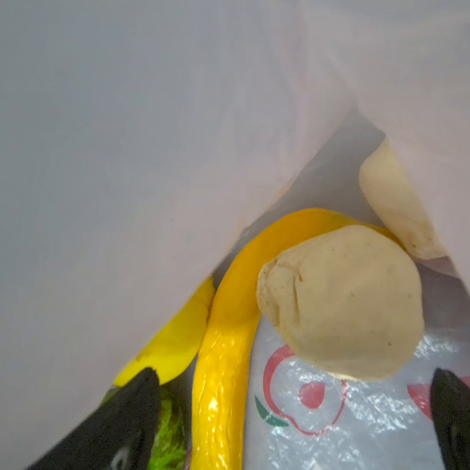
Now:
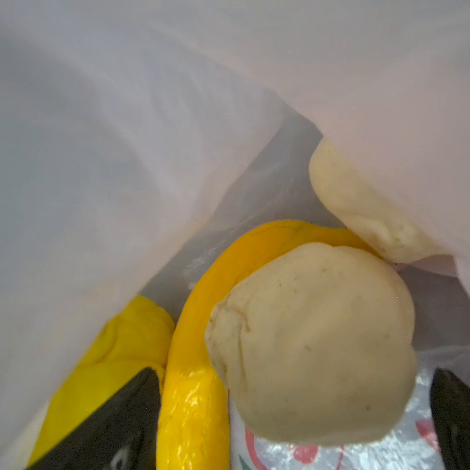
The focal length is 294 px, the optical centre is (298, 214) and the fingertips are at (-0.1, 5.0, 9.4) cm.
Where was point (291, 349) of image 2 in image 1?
[340, 294]
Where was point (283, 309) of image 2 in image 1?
[334, 267]
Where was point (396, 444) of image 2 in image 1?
[389, 401]
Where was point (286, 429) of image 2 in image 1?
[329, 349]
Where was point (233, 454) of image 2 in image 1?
[250, 395]
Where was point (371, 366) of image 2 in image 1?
[395, 315]
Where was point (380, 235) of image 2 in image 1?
[415, 234]
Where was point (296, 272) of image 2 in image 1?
[345, 242]
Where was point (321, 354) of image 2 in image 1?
[361, 300]
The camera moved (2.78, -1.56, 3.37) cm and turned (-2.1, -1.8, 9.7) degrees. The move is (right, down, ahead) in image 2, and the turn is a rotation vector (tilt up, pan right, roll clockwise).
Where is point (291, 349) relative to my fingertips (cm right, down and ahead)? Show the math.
Same point in image 1: (340, 294)
Lens distortion: small
With the camera's turn undone = (340, 294) rotated by (2.1, 1.8, -9.7) degrees = (361, 274)
Disparity in y = 274 - 349 = -75 px
Pixels from centre = 274 - 214 = 60 px
Depth = (focal length * move down - pixels from centre * move ahead) / disparity = (294 * (-1.56) - 60 * 3.37) / (-75) = (-458.64 - 202.2) / (-75) = -660.84 / (-75) = 8.8 cm
Right of the camera ~ -0.2 cm
Down from the camera ~ 3.8 cm
From the fingertips = (right, down, depth) - fingertips = (-0.2, 3.8, 8.8) - (-0.1, 5.0, 9.4) = (-0.1, -1.2, -0.6) cm
Between the fingers? maybe
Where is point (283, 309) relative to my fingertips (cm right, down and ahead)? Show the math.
Same point in image 1: (334, 267)
Lens distortion: small
With the camera's turn undone = (334, 267) rotated by (2.1, 1.8, -9.7) degrees = (351, 249)
Disparity in x = 351 - 283 = 68 px
Pixels from centre = 351 - 298 = 53 px
Depth = (focal length * move right - pixels from centre * move ahead) / disparity = (294 * 2.78 - 53 * 3.37) / 68 = (817.32 - 178.61) / 68 = 638.71 / 68 = 9.4 cm
Right of the camera = (x - centre x) * depth / focal length = (283 - 298) * 9.4 / 294 = -0.5 cm
Down from the camera = (y - centre y) * depth / focal length = (309 - 214) * 9.4 / 294 = 3.0 cm
From the fingertips = (right, down, depth) - fingertips = (-0.5, 3.0, 9.4) - (-0.1, 5.0, 9.4) = (-0.4, -2.0, 0.0) cm
Between the fingers? no
